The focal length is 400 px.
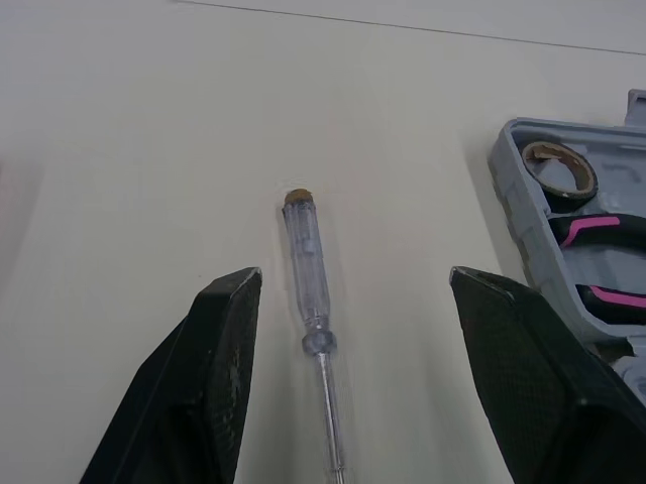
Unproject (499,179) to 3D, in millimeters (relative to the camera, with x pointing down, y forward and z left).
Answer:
(-35, 214, -95)

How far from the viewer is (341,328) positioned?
16.1 cm

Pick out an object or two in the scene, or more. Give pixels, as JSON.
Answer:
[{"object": "clear-handled screwdriver", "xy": [308, 268]}]

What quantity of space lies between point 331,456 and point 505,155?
170 mm

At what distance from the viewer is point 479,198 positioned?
0.214 metres

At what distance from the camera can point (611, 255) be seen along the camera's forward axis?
194 mm

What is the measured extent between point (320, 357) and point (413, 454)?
0.154ft

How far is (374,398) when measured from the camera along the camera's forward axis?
0.148 meters

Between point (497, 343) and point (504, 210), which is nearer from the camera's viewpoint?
point (497, 343)

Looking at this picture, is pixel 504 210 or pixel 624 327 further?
pixel 504 210

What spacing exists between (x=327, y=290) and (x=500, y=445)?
3.78 inches

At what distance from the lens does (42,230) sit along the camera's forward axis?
161mm

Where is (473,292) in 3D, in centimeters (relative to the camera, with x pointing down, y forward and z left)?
(1.1, 8.9, -3.4)

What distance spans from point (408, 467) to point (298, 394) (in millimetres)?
45

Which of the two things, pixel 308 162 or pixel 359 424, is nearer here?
pixel 359 424

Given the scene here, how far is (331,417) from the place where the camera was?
14.3cm

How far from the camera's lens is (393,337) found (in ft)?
0.533

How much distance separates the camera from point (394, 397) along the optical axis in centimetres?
14.9
